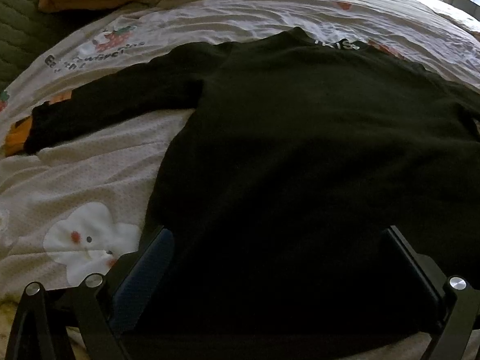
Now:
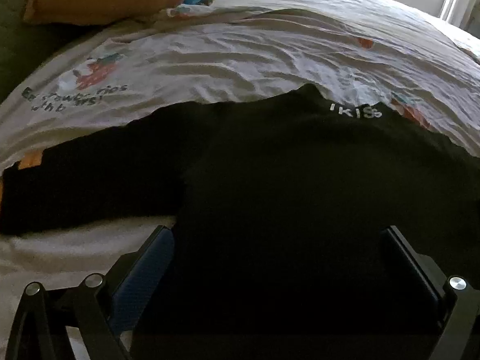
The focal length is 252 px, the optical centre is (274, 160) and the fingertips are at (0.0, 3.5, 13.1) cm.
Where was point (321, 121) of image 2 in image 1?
[307, 50]
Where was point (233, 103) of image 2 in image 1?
[235, 42]
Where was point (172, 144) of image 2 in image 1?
[189, 66]
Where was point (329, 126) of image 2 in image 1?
[314, 53]
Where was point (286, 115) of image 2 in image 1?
[279, 47]
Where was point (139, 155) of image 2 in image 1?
[162, 74]
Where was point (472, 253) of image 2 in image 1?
[456, 140]
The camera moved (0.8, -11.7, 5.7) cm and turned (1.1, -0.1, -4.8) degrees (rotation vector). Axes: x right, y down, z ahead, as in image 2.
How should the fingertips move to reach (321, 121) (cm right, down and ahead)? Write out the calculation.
Match in image 1: (307, 50)
Lens distortion: too large to triangulate
Depth ≈ 32.9 cm
Right of the camera ≈ 6.3 cm
Down from the camera ≈ -5.3 cm
From the fingertips = (right, down, depth) - fingertips = (6.3, -5.3, 32.9) - (0.0, 3.5, 13.1) = (6.3, -8.8, 19.8) cm
Between the fingers? no
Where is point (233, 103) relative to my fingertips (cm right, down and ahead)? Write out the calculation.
Match in image 1: (235, 42)
Lens distortion: too large to triangulate
Depth ≈ 33.4 cm
Right of the camera ≈ -5.6 cm
Down from the camera ≈ -7.8 cm
From the fingertips = (right, down, depth) - fingertips = (-5.6, -7.8, 33.4) - (0.0, 3.5, 13.1) = (-5.6, -11.3, 20.3) cm
Between the fingers? no
